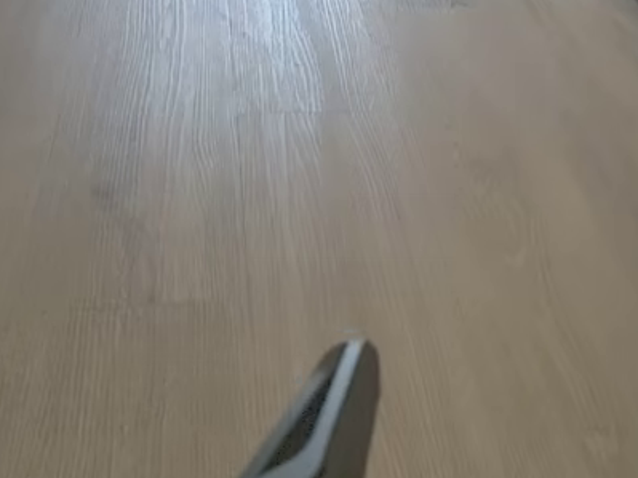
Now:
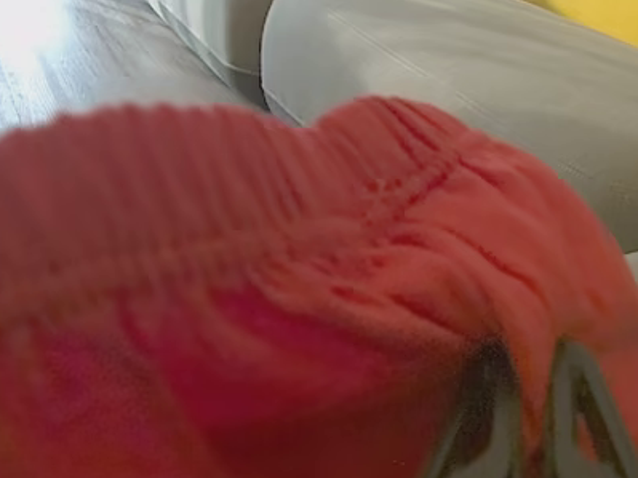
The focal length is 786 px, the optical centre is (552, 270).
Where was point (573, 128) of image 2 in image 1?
out of view
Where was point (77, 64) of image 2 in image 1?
out of view
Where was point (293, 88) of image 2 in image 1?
out of view
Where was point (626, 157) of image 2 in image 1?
out of view
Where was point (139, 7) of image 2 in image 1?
out of view
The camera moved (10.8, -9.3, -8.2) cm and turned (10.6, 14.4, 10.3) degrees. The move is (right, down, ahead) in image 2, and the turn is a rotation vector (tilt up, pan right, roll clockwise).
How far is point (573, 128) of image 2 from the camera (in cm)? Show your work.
Same point in image 1: out of view, so can't triangulate
Depth ≈ 97.1 cm
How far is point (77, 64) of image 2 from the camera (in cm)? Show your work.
Same point in image 1: out of view, so can't triangulate
Depth ≈ 192.8 cm
